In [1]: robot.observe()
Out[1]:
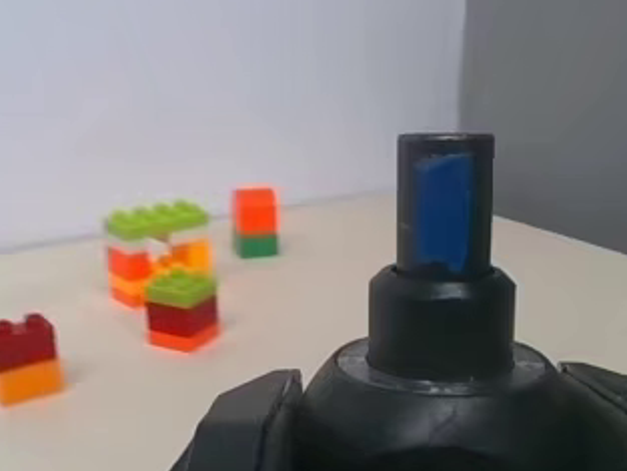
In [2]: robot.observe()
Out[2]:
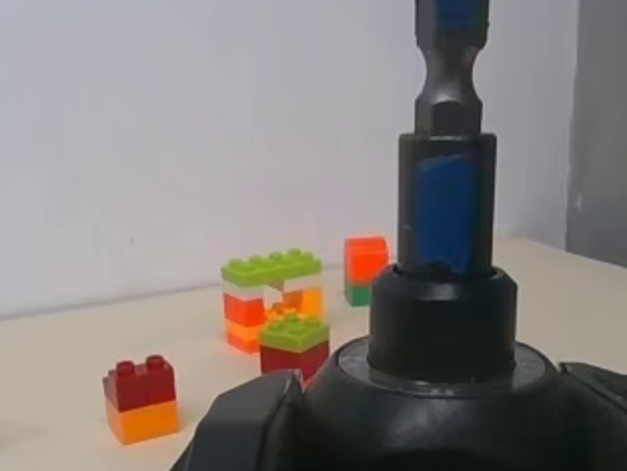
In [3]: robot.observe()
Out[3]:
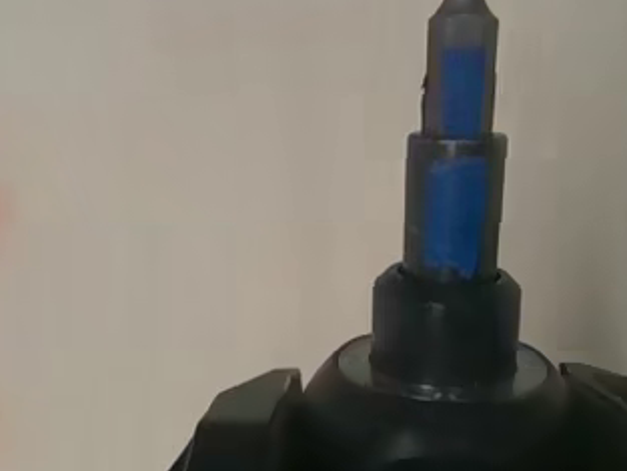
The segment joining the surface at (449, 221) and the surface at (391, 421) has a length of 2 cm.
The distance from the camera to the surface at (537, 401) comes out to 8 cm.
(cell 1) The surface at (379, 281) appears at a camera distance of 9 cm.
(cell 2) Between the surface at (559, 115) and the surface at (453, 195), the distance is 84 cm.
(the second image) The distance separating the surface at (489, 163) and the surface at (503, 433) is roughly 3 cm.
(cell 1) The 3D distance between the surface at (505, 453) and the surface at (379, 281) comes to 2 cm.
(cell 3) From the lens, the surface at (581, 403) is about 8 cm away.
